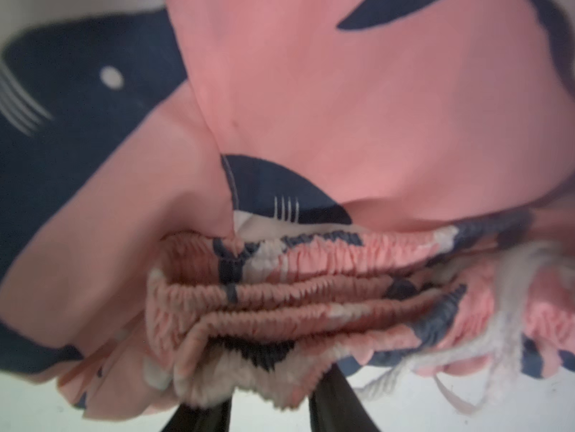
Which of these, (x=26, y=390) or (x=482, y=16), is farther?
(x=26, y=390)

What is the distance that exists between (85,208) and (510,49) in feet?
0.454

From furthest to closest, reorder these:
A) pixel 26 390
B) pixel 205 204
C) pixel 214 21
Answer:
pixel 26 390 → pixel 205 204 → pixel 214 21

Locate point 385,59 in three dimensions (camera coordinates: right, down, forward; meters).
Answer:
(0.029, -0.043, 0.073)

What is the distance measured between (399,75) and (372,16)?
1.7cm

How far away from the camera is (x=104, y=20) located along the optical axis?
0.058m

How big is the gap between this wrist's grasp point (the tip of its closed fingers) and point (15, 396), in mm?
133

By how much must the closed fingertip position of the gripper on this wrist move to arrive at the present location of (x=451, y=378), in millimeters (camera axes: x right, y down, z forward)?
(96, 34, 44)

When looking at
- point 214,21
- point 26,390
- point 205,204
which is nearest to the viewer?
point 214,21

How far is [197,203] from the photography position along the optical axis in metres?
0.081

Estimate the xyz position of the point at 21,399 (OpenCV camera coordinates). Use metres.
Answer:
(-0.132, 0.085, 0.112)

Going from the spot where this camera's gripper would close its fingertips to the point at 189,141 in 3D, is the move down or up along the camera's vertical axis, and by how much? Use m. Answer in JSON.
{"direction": "up", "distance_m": 0.070}

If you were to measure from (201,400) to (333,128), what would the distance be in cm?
8.2

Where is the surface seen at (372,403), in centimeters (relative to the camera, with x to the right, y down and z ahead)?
(4.8, 10.0, 14.2)

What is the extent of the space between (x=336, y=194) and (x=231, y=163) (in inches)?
1.50

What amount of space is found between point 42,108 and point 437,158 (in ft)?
0.389

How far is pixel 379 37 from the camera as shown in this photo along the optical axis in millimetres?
71

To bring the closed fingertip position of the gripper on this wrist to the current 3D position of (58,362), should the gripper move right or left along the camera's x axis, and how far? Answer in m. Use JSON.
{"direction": "left", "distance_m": 0.089}

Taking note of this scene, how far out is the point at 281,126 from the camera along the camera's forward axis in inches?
2.98

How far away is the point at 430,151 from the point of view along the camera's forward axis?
8.1 centimetres

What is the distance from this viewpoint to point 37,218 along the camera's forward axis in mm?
73

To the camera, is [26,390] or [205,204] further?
[26,390]

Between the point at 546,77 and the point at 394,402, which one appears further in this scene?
the point at 394,402

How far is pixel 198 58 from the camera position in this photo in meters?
0.065

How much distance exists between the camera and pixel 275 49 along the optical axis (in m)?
0.067

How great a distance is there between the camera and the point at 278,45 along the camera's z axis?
6.7cm

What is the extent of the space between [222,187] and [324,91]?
0.141 feet
